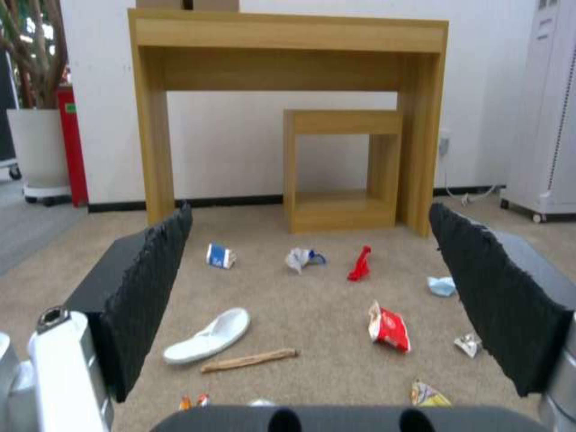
(1) Tell me how much more distant the surface at (249,320) is than the surface at (153,246). Tell me briefly.
Solution: Estimated 797mm.
(2) between the surface at (465,115) and the surface at (215,23) which is further from camera
Answer in a sentence.
Solution: It's the surface at (465,115).
(3) Could you check if the surface at (485,95) is closer to the camera than 830mm? Reply YES or NO.
Solution: NO
(4) Seen from the camera, which is farther off, the surface at (379,220) or the surface at (192,291)? Answer in a sentence.
Solution: That's the surface at (379,220).
(5) Can you measure the surface at (465,115) to the surface at (249,320)? Tell me briefly.
Solution: Best guess: 1969mm.
(6) Give an estimate of the distance between the surface at (379,220) and the surface at (485,95). Tell me briefly.
Solution: About 1209mm, straight-line.
(7) Please estimate how far the surface at (215,23) lies from the surface at (192,291). Tell me briefly.
Solution: roughly 807mm
